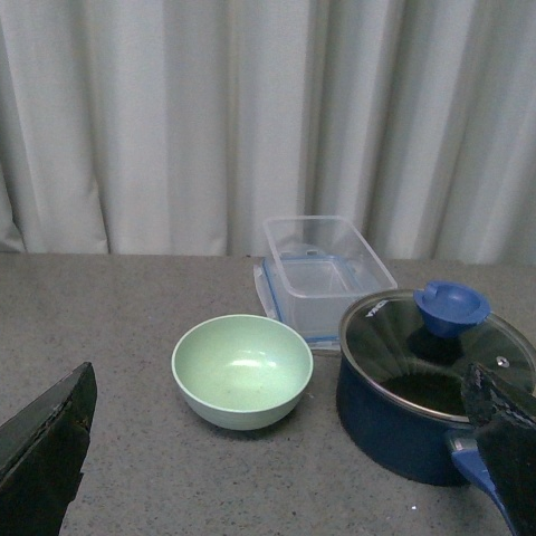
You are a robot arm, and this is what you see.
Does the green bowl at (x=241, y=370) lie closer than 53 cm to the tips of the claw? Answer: yep
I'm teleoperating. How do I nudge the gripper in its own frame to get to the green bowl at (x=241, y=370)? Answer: left 0.1 cm, down 25.7 cm and forward 28.4 cm
